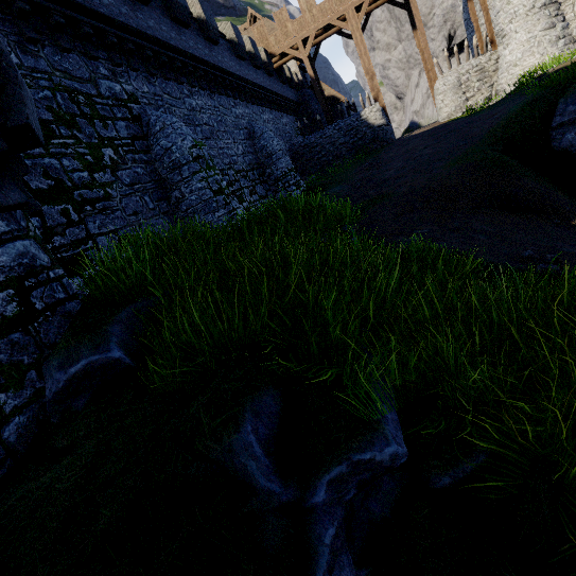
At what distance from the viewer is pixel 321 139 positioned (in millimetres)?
26823

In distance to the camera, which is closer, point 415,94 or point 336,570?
point 336,570

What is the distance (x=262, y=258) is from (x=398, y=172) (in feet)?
42.1

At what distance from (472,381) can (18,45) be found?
11538 mm

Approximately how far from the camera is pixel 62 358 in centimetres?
354

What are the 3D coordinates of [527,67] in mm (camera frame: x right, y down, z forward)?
(14113, -13050, 19807)

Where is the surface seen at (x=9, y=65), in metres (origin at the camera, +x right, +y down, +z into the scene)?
(-3.25, -2.60, 3.83)

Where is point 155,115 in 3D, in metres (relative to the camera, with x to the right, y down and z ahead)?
(-4.51, -5.91, 11.31)

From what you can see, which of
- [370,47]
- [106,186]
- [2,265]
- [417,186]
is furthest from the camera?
[370,47]

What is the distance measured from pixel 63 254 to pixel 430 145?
1664 cm

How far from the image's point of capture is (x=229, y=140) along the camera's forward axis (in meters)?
17.3

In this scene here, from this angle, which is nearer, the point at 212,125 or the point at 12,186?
the point at 12,186

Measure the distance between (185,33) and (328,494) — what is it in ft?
61.4

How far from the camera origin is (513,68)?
66.8 ft

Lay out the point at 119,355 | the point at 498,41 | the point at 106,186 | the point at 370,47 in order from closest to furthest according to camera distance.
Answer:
the point at 119,355
the point at 106,186
the point at 498,41
the point at 370,47

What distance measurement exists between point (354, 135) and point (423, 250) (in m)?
21.8

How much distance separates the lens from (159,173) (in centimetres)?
1126

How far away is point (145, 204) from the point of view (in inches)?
406

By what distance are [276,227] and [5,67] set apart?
442 centimetres

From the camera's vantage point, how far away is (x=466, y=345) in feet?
11.4

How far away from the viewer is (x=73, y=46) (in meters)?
9.41

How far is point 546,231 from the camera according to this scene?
29.0 feet

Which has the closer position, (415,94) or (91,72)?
(91,72)
